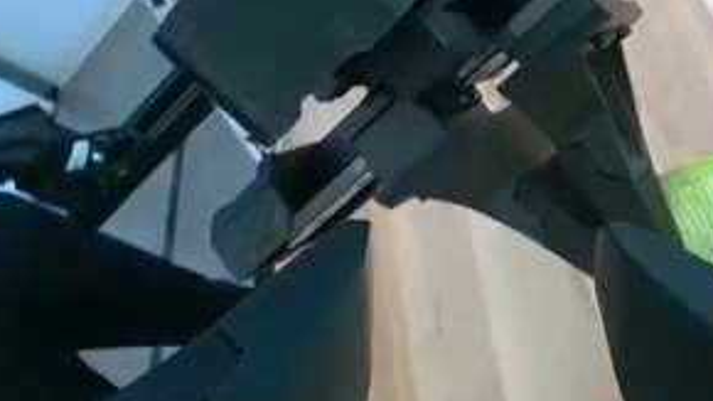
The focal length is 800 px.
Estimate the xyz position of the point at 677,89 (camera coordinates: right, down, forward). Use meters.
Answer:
(0.121, -0.041, 0.290)

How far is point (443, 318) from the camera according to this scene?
343 millimetres

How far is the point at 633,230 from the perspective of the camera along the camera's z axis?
0.100m

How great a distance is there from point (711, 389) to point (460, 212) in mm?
287

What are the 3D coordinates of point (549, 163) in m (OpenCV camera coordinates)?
(0.051, -0.010, 0.206)

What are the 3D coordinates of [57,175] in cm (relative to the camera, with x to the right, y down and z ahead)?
(-25.6, -2.3, 71.8)

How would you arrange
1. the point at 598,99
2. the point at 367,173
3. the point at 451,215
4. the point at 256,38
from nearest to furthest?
the point at 256,38 → the point at 598,99 → the point at 367,173 → the point at 451,215

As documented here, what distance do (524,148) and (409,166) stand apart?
0.031 m

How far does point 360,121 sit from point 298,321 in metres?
0.132

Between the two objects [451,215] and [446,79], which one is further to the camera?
[451,215]

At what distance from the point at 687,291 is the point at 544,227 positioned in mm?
122

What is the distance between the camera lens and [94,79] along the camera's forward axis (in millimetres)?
3990

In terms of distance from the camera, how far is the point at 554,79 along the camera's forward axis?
0.594 feet

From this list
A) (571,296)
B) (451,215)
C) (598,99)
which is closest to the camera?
(598,99)

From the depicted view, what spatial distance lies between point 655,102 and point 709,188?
0.324 feet

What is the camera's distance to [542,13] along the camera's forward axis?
182 mm

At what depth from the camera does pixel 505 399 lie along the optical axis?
0.299 m

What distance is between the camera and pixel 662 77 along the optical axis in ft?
0.979

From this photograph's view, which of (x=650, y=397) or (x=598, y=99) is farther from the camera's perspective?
(x=598, y=99)

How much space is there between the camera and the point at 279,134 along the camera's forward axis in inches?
6.42

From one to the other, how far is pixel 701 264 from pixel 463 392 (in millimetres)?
238

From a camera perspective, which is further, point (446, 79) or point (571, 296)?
point (571, 296)

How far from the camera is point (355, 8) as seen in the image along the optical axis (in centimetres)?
14.6
